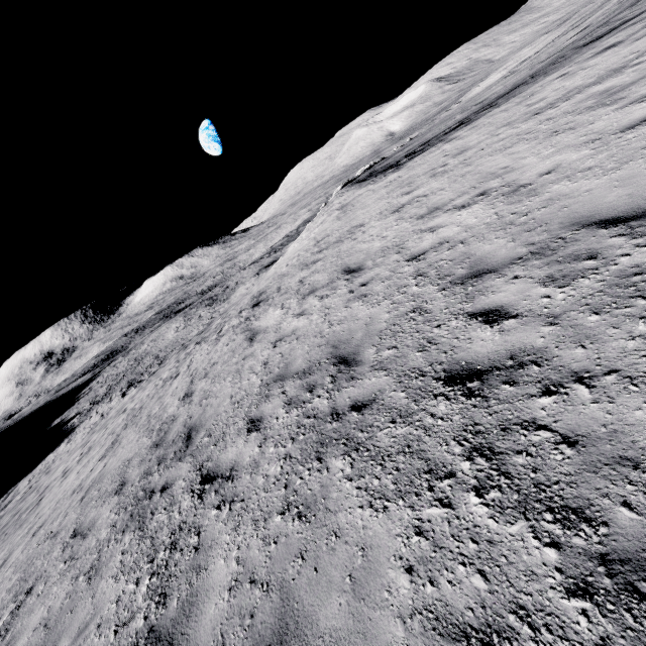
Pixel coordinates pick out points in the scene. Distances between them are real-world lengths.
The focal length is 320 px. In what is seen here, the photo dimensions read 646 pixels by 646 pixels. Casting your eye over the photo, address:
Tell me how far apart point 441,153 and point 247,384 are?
10.8 m

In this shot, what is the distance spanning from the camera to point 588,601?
169cm

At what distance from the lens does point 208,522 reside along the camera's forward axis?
13.8 feet

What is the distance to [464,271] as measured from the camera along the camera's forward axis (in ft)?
17.4

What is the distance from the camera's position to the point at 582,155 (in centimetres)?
582

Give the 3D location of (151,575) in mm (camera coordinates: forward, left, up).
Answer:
(4035, 2137, -3159)

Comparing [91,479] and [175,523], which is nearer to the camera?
[175,523]

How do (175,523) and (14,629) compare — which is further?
(14,629)

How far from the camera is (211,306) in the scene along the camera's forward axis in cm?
5538

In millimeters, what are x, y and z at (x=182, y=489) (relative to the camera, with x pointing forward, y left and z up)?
(5367, 2340, -2759)

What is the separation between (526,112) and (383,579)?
39.3 feet

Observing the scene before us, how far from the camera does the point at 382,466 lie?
321cm

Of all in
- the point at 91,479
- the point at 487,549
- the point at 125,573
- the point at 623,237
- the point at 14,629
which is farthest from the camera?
the point at 91,479

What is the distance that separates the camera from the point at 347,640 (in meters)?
2.20

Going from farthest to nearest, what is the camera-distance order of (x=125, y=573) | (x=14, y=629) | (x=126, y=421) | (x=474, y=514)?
(x=126, y=421)
(x=14, y=629)
(x=125, y=573)
(x=474, y=514)

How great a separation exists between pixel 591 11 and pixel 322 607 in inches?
1272

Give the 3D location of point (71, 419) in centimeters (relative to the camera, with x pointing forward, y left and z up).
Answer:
(4516, 3521, -1348)

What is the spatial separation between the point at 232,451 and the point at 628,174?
7.22 meters

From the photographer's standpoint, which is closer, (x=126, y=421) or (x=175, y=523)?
(x=175, y=523)

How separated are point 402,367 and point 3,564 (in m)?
11.5

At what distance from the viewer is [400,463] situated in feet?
10.2

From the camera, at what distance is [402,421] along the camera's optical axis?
355 centimetres

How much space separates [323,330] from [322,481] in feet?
13.0
